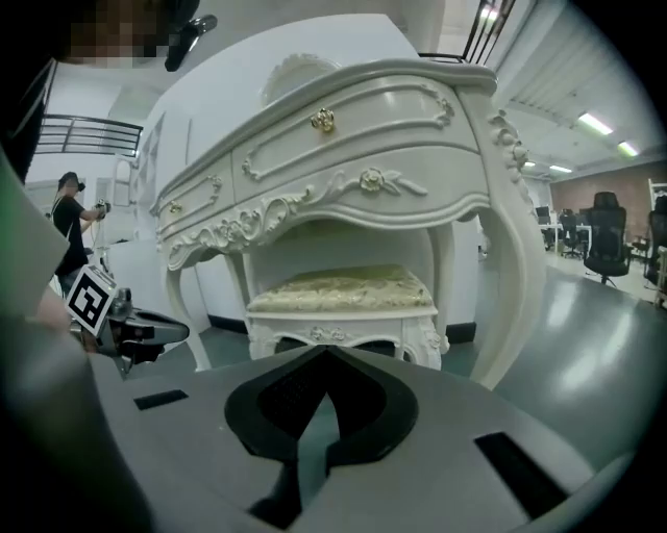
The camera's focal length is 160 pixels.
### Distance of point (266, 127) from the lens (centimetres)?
The camera is 21cm from point (266, 127).

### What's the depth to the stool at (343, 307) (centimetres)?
About 25cm.

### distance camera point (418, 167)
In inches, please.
Somewhere near 6in.

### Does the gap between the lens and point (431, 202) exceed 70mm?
yes

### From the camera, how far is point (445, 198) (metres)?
About 0.15m from the camera.

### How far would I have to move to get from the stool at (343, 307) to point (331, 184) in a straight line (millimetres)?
My estimate is 184mm.

